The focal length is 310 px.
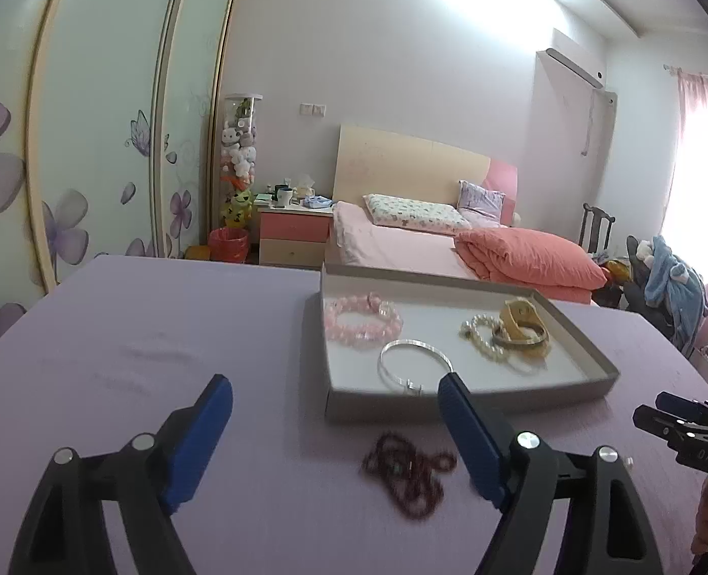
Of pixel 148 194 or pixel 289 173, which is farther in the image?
pixel 289 173

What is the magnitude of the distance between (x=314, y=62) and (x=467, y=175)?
1386 millimetres

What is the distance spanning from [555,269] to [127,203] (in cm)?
181.4

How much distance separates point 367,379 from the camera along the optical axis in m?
0.249

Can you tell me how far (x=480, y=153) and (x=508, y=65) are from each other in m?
0.878

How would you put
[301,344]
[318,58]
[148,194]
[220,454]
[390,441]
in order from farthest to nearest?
1. [318,58]
2. [148,194]
3. [301,344]
4. [390,441]
5. [220,454]

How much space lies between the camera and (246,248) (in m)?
1.832

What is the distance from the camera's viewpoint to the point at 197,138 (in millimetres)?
1556

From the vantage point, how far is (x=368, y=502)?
5.96 inches

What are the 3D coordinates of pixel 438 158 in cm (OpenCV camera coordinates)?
(62.6, -94.3, 207.8)

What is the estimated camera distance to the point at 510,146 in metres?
2.144

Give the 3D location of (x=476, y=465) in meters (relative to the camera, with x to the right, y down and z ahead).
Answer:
(0.036, 0.051, 0.074)

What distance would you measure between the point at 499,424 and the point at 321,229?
188.3 cm

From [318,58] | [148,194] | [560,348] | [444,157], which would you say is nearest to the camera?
[560,348]

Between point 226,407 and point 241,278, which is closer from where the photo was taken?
point 226,407

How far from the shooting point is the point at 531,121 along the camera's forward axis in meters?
2.058

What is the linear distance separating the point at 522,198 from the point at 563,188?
0.547m

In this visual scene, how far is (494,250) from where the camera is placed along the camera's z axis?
49.77 inches

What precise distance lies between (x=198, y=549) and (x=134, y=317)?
0.242 meters

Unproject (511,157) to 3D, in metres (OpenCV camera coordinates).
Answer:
(1.312, -1.084, 2.184)

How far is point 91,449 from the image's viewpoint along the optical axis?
0.419ft

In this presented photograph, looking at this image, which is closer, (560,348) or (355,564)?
(355,564)

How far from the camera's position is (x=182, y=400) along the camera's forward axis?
0.628 feet
